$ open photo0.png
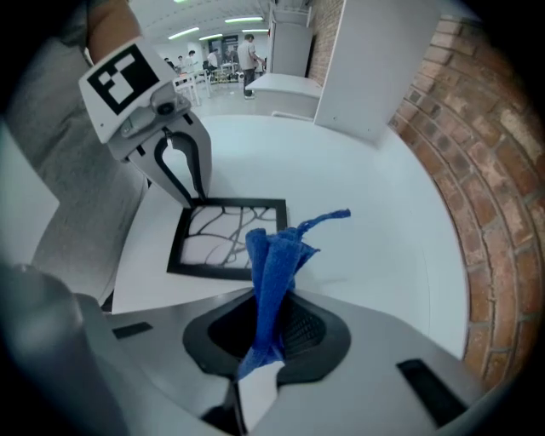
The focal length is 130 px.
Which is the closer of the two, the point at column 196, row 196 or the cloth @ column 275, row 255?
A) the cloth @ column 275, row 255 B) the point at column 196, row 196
A
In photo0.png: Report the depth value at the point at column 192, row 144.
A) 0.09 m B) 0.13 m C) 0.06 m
B
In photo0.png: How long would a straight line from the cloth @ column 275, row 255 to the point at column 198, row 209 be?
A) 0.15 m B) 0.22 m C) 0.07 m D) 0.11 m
A
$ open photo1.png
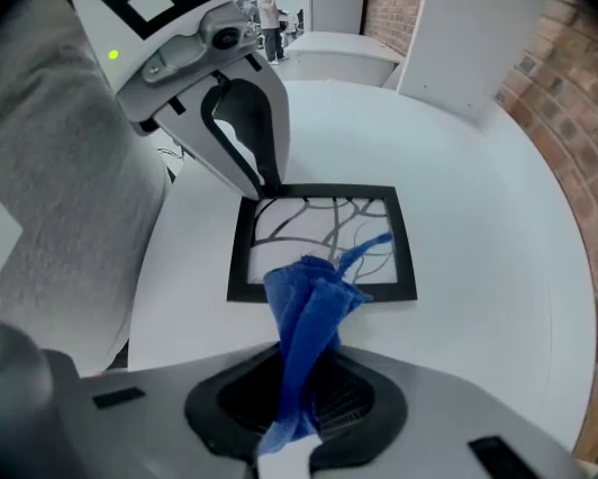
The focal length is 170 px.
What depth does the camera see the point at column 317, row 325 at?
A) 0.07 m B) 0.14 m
A
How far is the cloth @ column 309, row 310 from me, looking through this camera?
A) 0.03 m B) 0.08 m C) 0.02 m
B
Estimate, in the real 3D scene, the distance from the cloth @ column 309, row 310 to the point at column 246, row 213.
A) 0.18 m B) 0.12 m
B
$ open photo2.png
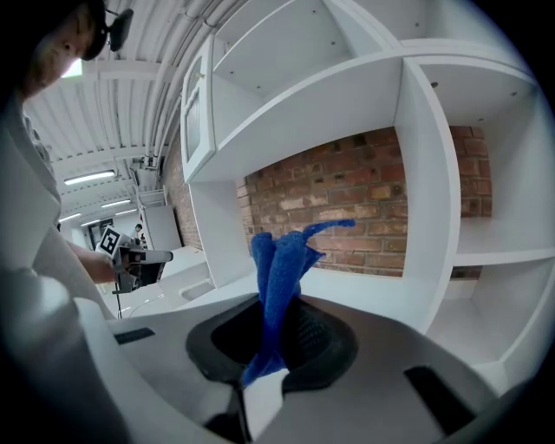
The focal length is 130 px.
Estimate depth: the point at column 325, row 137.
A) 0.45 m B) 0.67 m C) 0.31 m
C
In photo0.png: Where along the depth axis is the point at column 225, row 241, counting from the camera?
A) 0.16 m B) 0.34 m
A
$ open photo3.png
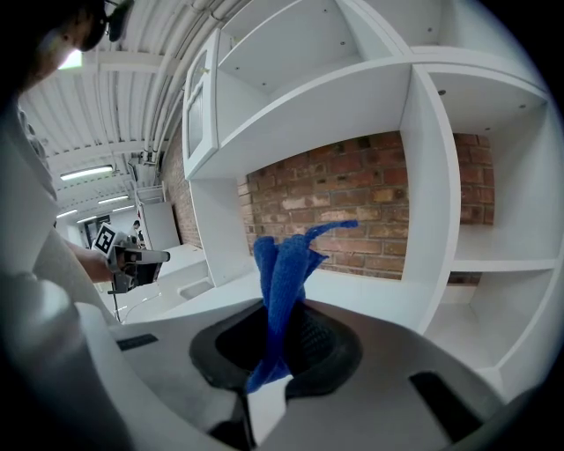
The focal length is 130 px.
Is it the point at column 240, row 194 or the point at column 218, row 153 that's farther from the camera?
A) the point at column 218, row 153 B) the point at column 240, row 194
B
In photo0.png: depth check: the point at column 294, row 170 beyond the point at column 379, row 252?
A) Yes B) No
A
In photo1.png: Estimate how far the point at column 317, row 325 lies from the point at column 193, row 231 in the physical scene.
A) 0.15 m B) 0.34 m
A
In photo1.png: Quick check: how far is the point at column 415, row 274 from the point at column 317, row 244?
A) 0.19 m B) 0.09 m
B
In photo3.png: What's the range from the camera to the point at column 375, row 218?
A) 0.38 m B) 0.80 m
A
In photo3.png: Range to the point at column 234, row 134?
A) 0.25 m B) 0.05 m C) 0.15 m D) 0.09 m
A
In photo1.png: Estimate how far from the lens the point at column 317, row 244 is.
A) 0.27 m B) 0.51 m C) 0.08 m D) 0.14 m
D
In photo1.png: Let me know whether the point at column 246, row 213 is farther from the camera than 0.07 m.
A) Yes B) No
A
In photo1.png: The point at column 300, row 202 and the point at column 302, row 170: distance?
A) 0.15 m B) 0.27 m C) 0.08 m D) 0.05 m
D
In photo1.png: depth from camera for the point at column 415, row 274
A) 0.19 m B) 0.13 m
B
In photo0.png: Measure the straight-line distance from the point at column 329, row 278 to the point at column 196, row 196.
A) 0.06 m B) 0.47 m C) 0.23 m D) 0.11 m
C
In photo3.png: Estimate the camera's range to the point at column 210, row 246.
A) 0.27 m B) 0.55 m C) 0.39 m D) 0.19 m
B
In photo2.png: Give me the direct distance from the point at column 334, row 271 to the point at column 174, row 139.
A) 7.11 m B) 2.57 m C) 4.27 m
B
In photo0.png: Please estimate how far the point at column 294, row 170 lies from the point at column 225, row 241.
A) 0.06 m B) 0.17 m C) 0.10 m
B
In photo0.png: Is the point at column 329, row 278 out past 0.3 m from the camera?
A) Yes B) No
B
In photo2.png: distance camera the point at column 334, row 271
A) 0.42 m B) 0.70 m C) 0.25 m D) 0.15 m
A
